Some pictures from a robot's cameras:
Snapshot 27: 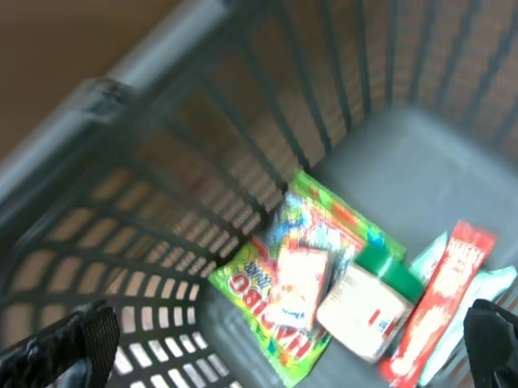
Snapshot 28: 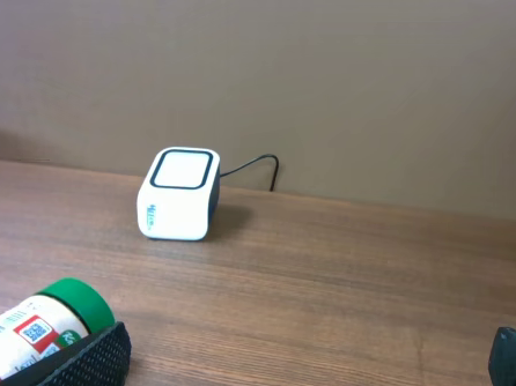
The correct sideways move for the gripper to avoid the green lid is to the right.
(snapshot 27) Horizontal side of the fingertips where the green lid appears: right
